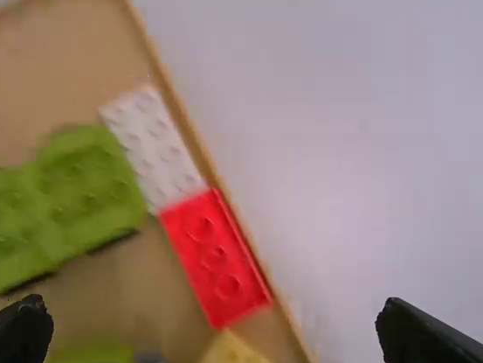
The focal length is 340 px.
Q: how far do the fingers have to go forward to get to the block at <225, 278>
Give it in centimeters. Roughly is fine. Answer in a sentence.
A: The along-axis distance from the fingertips to the block at <225, 278> works out to 6 cm.
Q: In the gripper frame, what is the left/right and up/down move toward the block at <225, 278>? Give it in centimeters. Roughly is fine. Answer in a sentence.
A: In gripper coordinates, pointing the fingers straight at the block at <225, 278> calls for a shift of 1 cm to the right and 4 cm down.
